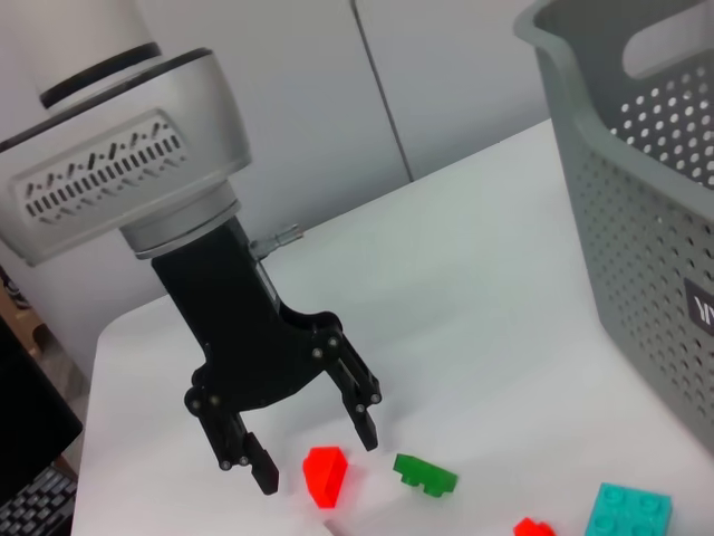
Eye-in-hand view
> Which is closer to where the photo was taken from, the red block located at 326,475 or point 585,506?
Point 585,506.
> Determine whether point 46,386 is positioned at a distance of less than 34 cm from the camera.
Nope.
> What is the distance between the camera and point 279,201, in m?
~0.670 m.
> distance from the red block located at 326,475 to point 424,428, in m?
~0.066 m.
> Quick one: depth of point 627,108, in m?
~0.388 m.
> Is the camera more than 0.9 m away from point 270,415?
Nope.
